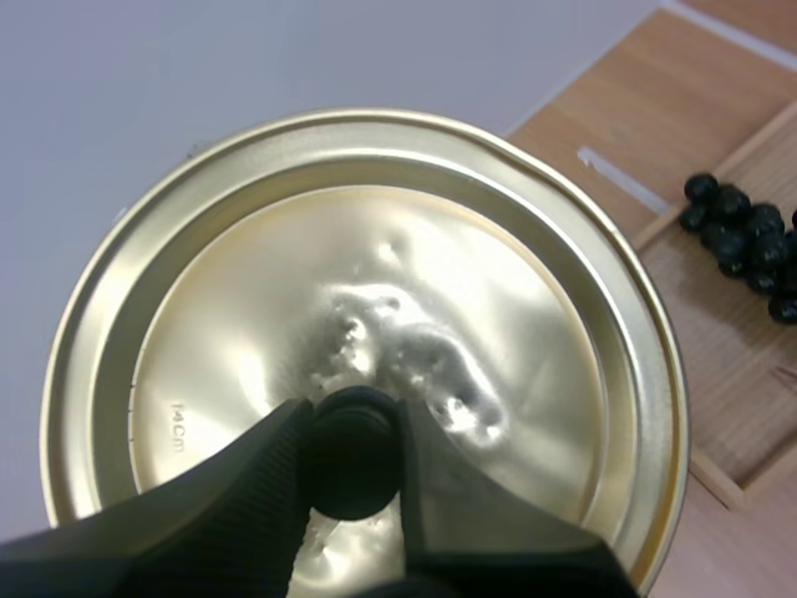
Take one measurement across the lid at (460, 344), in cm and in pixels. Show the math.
Real size ≈ 17.0 cm
Opposite edges: (71, 298), (680, 370)
Size in pixels = √((680 − 71)² + (370 − 298)²) = 613 px
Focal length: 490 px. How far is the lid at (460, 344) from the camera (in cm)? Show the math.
Depth = focal length × real size / size in pixels = 490 × 17.0 / 613 = 13.6 cm
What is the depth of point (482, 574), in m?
0.05
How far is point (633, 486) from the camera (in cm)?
13.1
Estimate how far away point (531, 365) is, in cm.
14.3
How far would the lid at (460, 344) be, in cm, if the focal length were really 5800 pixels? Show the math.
Depth = focal length × real size / size in pixels = 5800 × 17.0 / 613 = 160.8 cm
